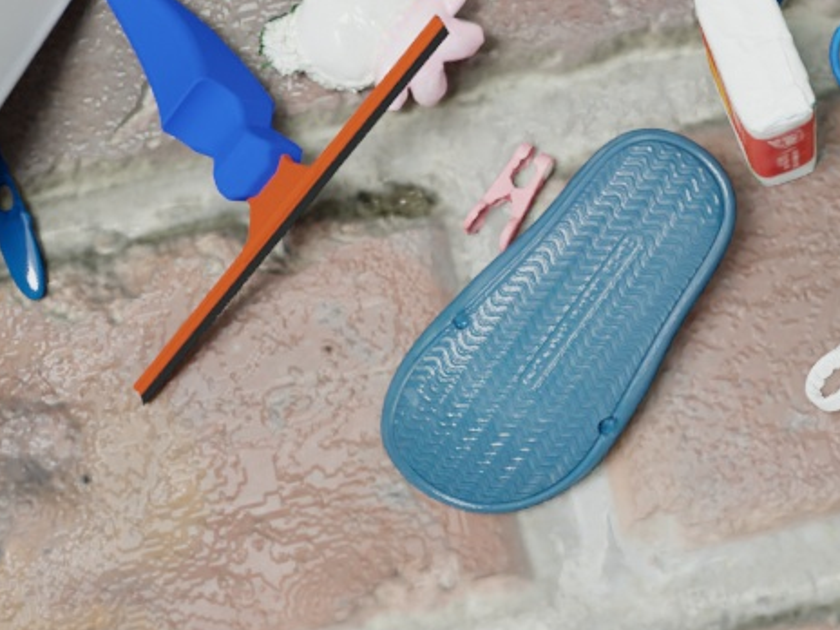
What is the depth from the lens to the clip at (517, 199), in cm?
83.3
